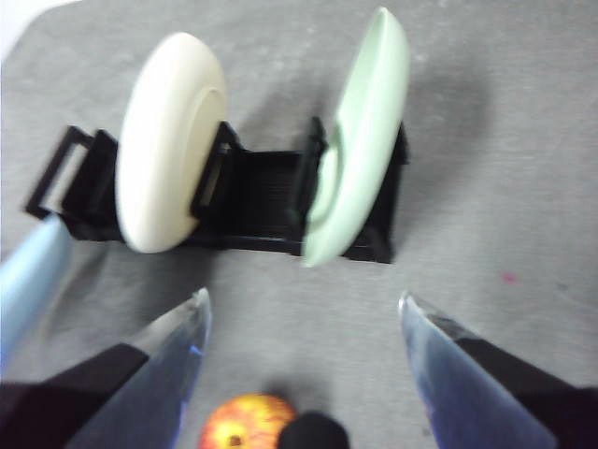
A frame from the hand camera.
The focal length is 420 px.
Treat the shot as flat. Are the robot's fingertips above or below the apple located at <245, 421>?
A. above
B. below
A
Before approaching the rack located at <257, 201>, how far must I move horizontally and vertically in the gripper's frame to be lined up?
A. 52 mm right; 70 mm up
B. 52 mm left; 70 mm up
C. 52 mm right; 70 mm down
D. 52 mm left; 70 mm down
D
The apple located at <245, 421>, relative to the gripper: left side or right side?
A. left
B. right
A
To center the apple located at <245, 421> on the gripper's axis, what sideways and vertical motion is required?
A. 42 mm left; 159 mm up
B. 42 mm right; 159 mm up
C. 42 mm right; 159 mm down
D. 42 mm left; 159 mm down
D
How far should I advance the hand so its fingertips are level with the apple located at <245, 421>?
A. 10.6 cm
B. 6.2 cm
A
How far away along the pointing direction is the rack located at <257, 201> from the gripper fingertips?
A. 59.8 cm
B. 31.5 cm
B
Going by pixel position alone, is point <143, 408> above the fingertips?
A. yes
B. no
B
